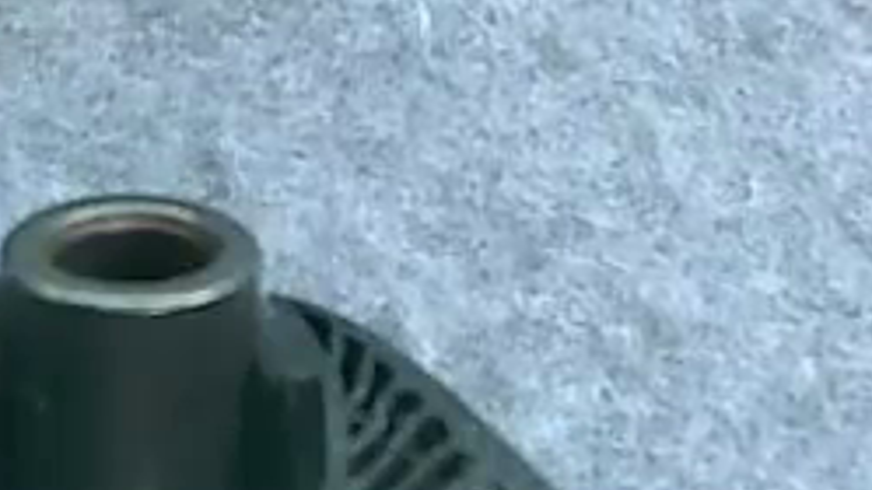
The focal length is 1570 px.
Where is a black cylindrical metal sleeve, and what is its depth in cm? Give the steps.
Location: (124, 302)
Opposite edges: (12, 463), (236, 463)
Size in the image = 236 - 12 = 224 px
Real size: about 1.6 cm
Distance = focal length * real size / size in the image = 1570 * 1.6 / 224 = 11.2 cm
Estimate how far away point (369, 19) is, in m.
0.204
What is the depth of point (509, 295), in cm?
19.1
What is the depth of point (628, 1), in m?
0.205
